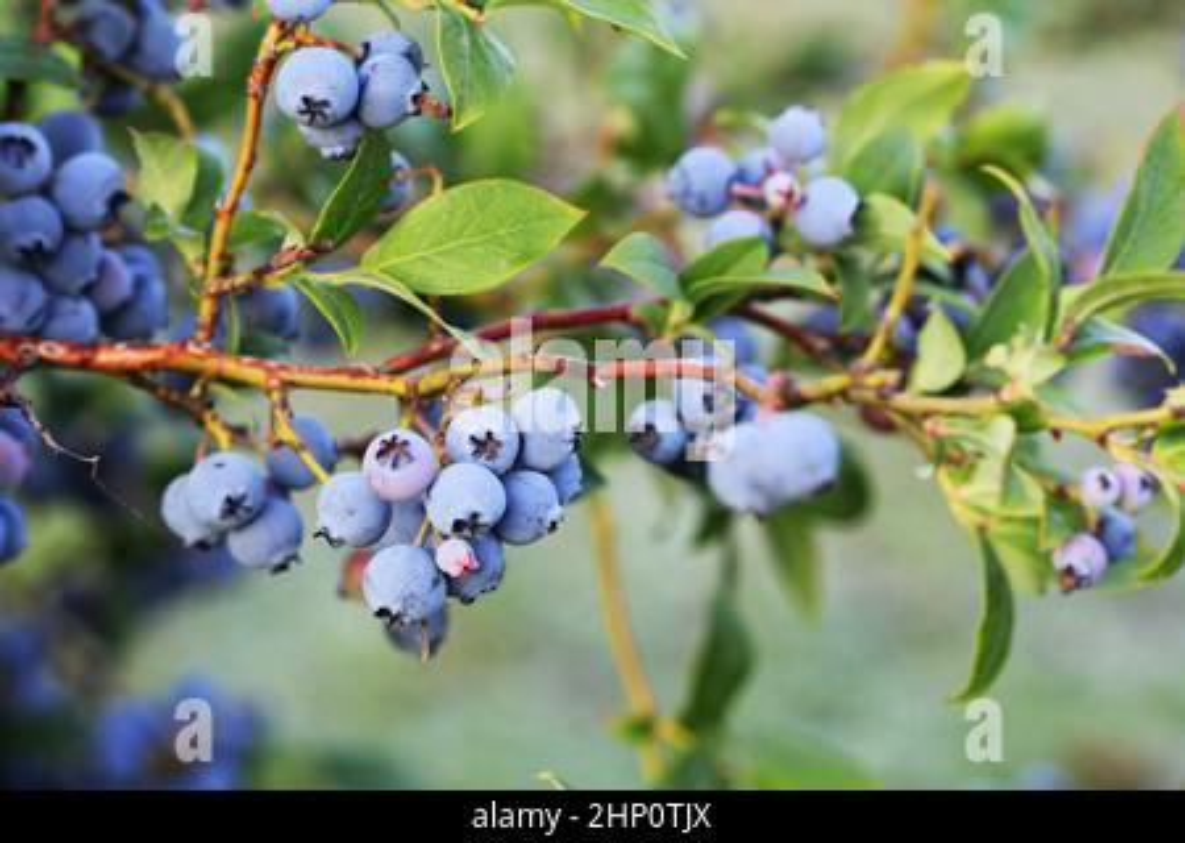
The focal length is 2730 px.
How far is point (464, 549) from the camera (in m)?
0.47
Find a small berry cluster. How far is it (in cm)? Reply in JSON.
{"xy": [736, 435], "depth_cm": 50.8}
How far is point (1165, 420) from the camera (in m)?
0.50
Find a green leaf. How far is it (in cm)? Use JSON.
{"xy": [472, 238], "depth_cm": 50.0}
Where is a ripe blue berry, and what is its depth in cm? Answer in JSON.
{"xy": [404, 586], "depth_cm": 46.8}
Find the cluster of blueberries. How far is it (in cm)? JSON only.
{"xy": [398, 504], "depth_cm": 48.3}
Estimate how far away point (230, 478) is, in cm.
50.5
